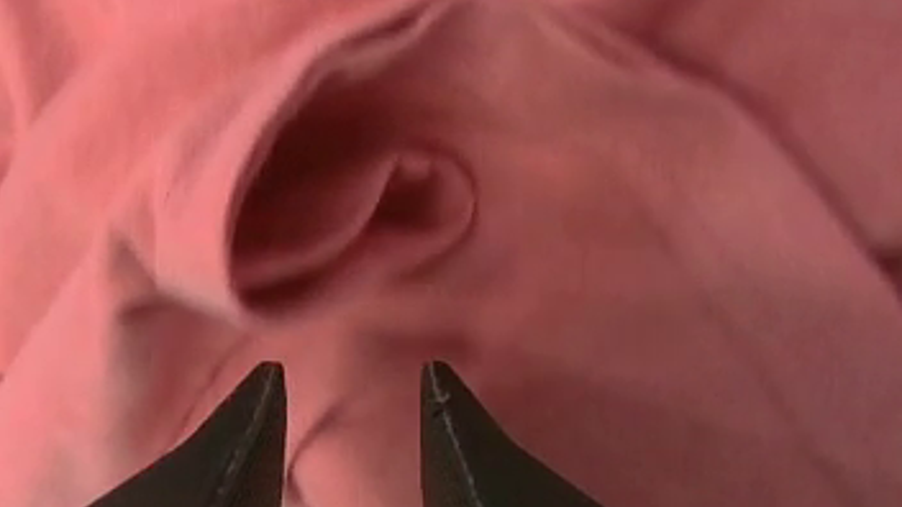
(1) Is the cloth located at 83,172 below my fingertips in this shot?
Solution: No.
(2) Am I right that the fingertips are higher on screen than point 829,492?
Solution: Yes.
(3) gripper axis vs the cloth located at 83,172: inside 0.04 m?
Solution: no
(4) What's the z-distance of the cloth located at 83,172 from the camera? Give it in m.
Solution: About 0.212 m from the camera.
